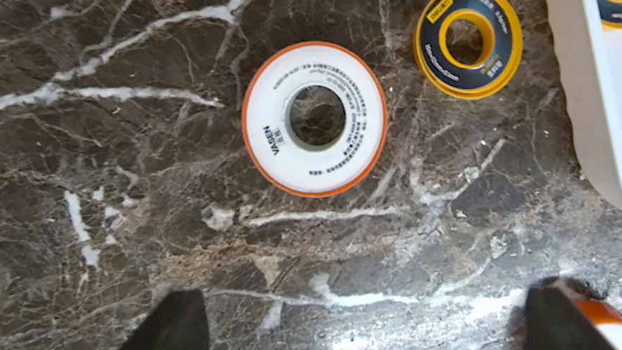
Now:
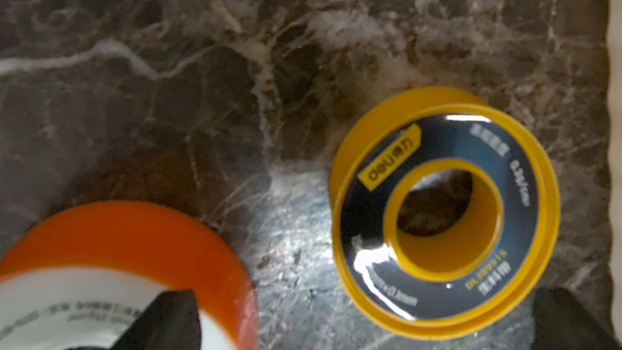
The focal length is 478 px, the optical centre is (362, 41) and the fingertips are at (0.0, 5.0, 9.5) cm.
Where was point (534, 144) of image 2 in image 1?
[505, 4]
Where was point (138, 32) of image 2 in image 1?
out of view
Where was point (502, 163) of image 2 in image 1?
[491, 12]
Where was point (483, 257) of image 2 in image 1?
[488, 57]
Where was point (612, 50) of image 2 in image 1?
out of view
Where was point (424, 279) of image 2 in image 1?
[461, 67]
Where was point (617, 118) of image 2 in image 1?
out of view
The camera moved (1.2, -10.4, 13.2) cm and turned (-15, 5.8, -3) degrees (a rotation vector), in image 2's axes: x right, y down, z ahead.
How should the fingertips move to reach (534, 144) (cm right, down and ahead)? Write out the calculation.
Same point in image 1: (505, 4)
Lens distortion: small
Without the rotation = (505, 4) rotated by (15, -5.8, 3) degrees = (465, -118)
Parallax in y = -118 - 144 = -262 px
Pixels from centre = -118 - 41 = -159 px
Depth = (focal length * move down - pixels from centre * move ahead) / parallax = (478 * (-10.4) - (-159) * 13.2) / (-262) = (-4971.2 - (-2098.8)) / (-262) = -2872.4 / (-262) = 11.0 cm
Right of the camera: about 4.0 cm
Down from the camera: about 2.2 cm
Offset = (right, down, depth) - fingertips = (4.0, 2.2, 11.0) - (0.0, 5.0, 9.5) = (4.0, -2.8, 1.5) cm
Would the fingertips close on that exact spot? no
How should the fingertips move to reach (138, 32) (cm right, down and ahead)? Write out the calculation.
Same point in image 1: out of view, so can't triangulate
Depth: about 11.3 cm
Right of the camera = (x - centre x) * depth / focal length = (138 - 362) * 11.3 / 478 = -5.3 cm
Down from the camera = (y - centre y) * depth / focal length = (32 - 41) * 11.3 / 478 = -0.2 cm
Offset = (right, down, depth) - fingertips = (-5.3, -0.2, 11.3) - (0.0, 5.0, 9.5) = (-5.3, -5.2, 1.8) cm
Would the fingertips close on that exact spot? no
